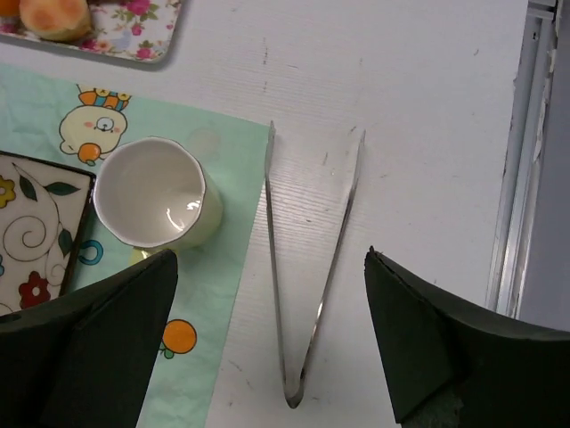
how far forward along the gripper's axis is the floral tray at (134, 30) relative to the finger tips
(in centimetres)
Answer: 33.1 cm more.
What's the fingertip-to-target distance if the target is the bread at (56, 20) in centimetres?
Answer: roughly 37.9 cm
Sideways distance, fingertips to the flowered square plate at (44, 195) in centimetres?
Answer: Around 24.5 cm to the left.
gripper has to go left to reach the floral tray at (134, 30)? Write 1 for yes and 0 for no.
Answer: 1
how far do the fingers have to go forward to get to the flowered square plate at (44, 195)
(in centimetres)
Answer: 16.2 cm more.
